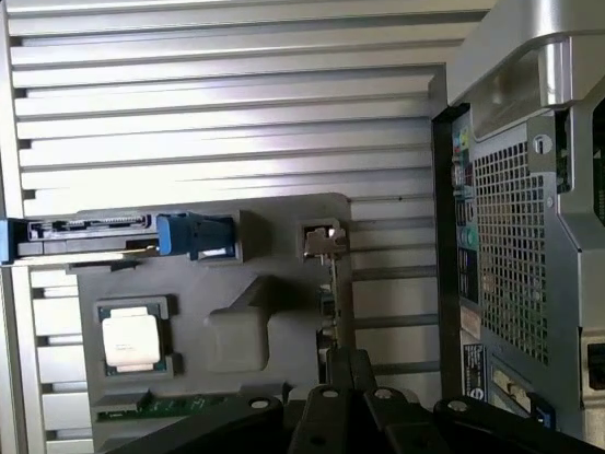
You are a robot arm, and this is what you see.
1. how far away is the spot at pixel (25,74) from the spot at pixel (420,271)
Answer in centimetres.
35.6 cm
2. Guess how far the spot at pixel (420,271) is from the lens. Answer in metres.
0.345 m
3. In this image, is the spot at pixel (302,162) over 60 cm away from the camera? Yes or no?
no
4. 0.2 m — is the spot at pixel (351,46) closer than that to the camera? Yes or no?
no
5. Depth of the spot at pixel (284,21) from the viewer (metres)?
0.347 m
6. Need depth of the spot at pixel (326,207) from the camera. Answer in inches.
13.4 in
